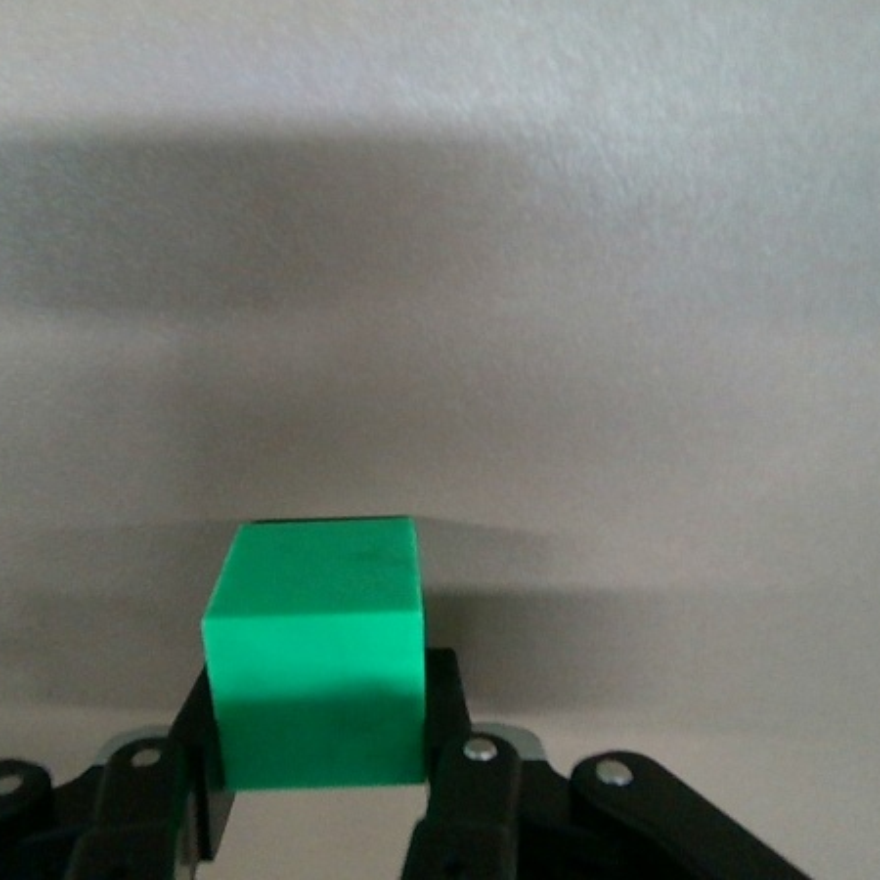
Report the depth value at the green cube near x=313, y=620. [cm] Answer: From the lens, the green cube near x=313, y=620 is about 12 cm away.
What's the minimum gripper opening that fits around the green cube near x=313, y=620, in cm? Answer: Width-wise, the green cube near x=313, y=620 comes in at 4 cm.
